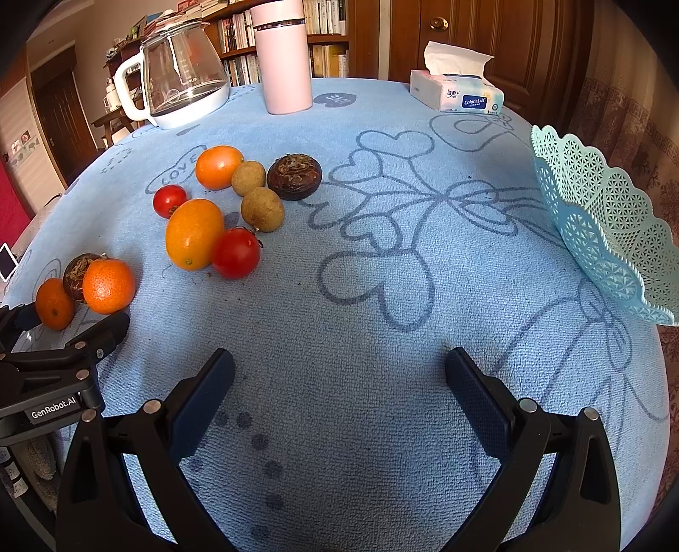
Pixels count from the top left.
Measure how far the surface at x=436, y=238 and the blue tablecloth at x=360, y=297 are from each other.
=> Roughly 6.2 centimetres.
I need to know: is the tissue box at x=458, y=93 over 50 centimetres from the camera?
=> no
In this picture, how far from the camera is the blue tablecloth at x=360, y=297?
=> That's 12.9 centimetres.
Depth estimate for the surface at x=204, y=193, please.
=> 19.2 centimetres, roughly.
